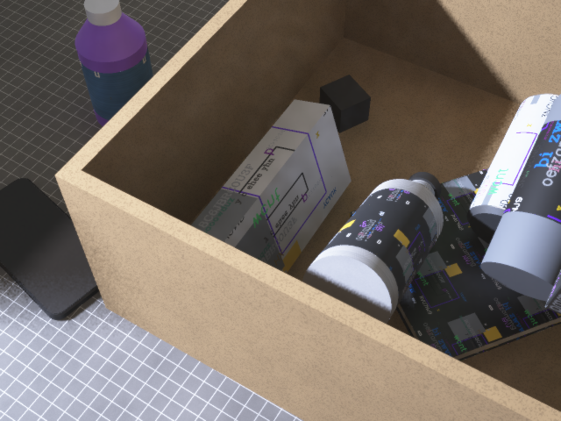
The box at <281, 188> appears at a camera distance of 23.4 in.
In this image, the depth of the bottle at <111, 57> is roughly 26.4 in.
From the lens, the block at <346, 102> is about 28.2 in away.
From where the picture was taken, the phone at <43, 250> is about 25.6 in away.
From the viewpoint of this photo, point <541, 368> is 23.1 in away.
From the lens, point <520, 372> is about 23.0 in away.
